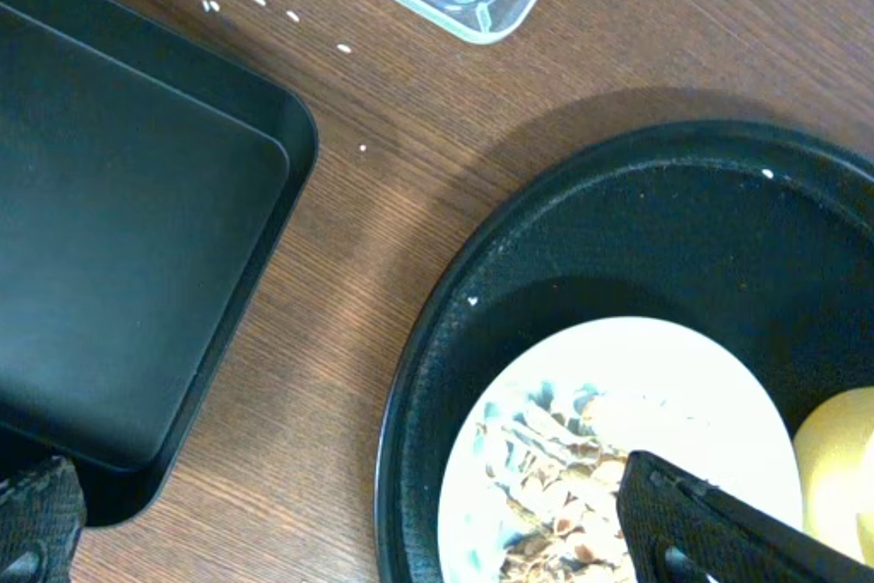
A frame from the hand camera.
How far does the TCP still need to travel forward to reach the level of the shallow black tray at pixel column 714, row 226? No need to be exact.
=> The shallow black tray at pixel column 714, row 226: 209 millimeters.
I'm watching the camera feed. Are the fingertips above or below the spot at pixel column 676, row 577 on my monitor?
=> The fingertips appear above the spot at pixel column 676, row 577 in the image.
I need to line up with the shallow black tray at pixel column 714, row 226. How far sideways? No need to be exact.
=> Should be 192 millimeters to the right.
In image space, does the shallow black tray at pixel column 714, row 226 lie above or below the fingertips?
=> The shallow black tray at pixel column 714, row 226 appears above the fingertips in the camera image.
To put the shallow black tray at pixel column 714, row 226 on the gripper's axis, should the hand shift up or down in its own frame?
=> Move down.
